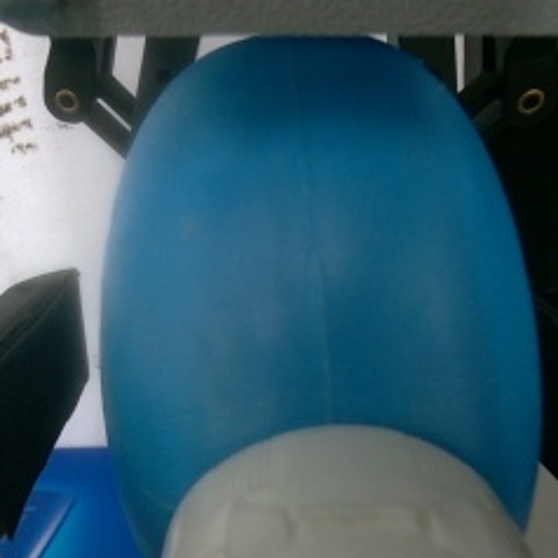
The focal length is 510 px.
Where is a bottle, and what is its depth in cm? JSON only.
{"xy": [322, 261], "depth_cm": 6.3}
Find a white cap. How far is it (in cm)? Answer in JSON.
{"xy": [345, 498], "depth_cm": 5.2}
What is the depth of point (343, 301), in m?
0.062
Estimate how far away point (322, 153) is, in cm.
6.4
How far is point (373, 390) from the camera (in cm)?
6.3
